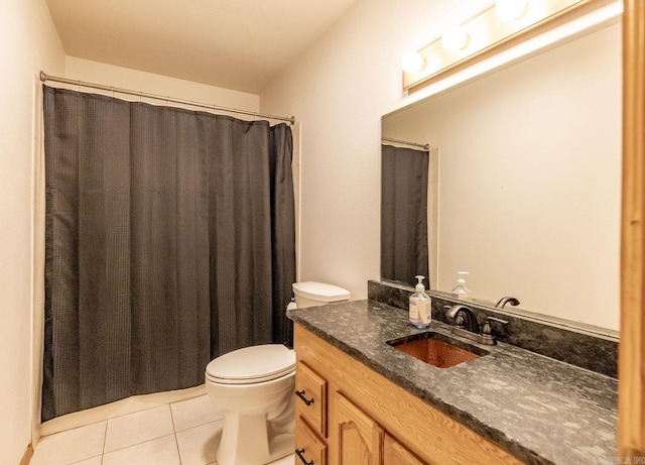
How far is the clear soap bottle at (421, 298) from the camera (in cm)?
120.3
